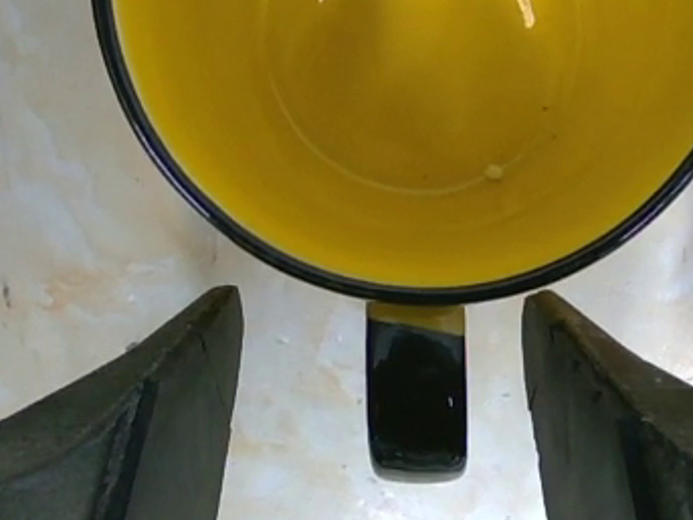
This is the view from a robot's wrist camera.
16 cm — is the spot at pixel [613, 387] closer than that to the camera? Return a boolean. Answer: True
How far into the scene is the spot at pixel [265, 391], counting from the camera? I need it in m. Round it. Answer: 0.21 m.
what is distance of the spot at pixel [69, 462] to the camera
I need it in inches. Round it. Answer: 3 in.
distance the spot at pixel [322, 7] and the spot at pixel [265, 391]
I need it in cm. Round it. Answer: 10 cm.
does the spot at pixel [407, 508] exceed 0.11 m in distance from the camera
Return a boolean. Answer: True
